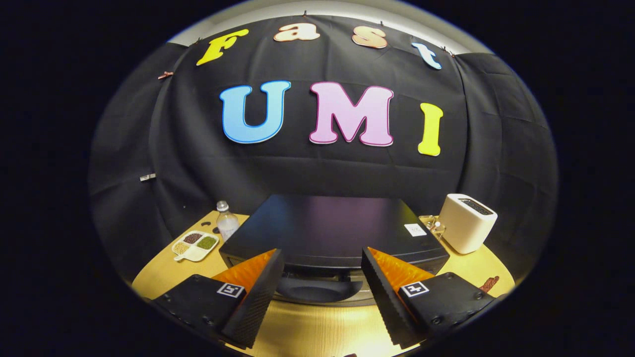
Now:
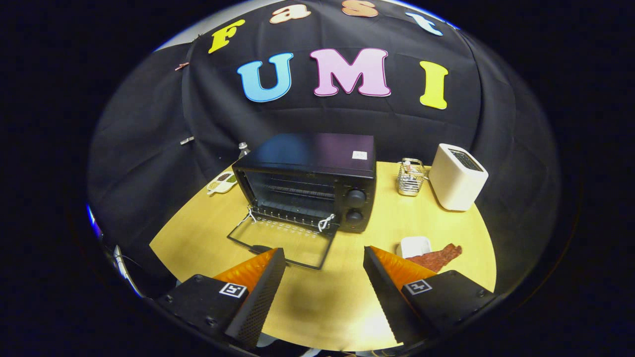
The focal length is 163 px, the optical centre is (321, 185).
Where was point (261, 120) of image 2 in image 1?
[239, 168]
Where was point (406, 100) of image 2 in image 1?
[405, 149]
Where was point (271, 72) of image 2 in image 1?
[260, 104]
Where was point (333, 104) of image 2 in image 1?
[329, 155]
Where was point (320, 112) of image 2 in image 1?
[314, 164]
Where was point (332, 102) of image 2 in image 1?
[328, 152]
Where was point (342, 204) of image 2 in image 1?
hidden
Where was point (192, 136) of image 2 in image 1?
[154, 172]
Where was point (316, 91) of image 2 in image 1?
[312, 136]
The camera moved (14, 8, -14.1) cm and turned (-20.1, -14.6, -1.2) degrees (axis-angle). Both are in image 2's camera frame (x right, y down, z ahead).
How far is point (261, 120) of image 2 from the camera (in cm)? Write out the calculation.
Match in image 1: (239, 168)
Lens distortion: too large to triangulate
Depth by eye: about 80.3 cm
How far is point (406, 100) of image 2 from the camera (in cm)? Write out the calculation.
Match in image 1: (405, 149)
Lens distortion: too large to triangulate
Depth by eye: about 58.0 cm
